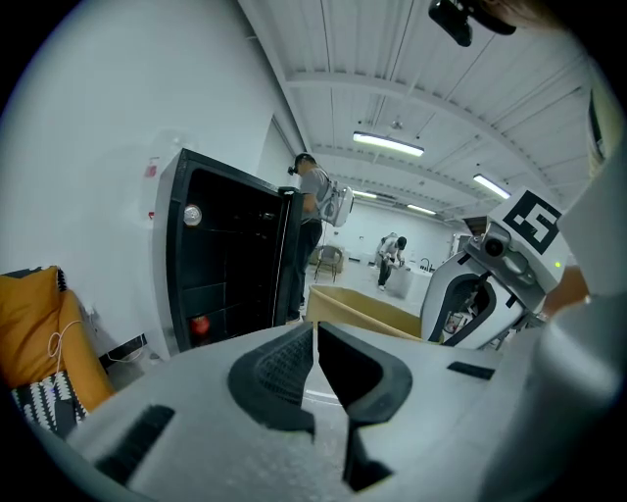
[request] By how much does the camera's distance to the spot at pixel x=326, y=125 exceed its distance to the spot at pixel x=205, y=327, in feet? Just the number.
[reply] 5.9
[request] Compute the depth of the spot at pixel x=424, y=231 in camera coordinates. [feet] Just the number.
[reply] 14.0
[request] Is the spot at pixel x=351, y=223 or is the spot at pixel x=414, y=276 the farther one from the camera?
[reply] spot at pixel x=351, y=223
[request] Need to know if the spot at pixel x=322, y=305 is further from the camera than the spot at pixel x=293, y=151.
[reply] Nope
